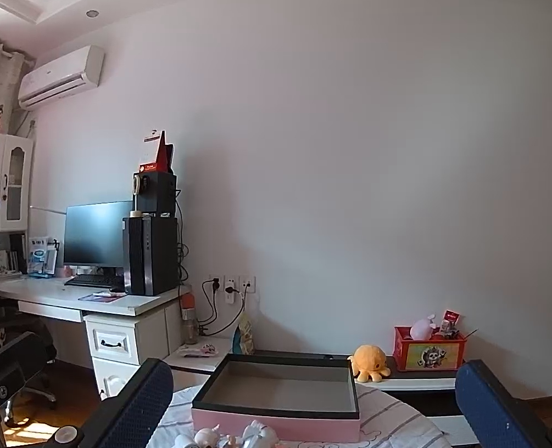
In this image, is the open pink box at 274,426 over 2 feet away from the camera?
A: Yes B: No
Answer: B
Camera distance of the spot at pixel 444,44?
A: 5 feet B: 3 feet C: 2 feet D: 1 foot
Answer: A
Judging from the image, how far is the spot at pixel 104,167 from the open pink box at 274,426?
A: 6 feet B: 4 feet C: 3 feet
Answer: A
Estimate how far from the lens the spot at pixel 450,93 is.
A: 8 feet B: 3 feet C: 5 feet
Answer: C
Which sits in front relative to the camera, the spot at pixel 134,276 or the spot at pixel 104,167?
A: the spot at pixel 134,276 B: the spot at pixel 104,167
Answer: A
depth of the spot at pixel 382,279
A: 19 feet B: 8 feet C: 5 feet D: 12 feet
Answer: C
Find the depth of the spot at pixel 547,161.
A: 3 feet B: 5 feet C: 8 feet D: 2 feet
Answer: B
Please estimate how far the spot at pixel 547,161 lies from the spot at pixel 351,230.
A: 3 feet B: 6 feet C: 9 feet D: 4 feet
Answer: D
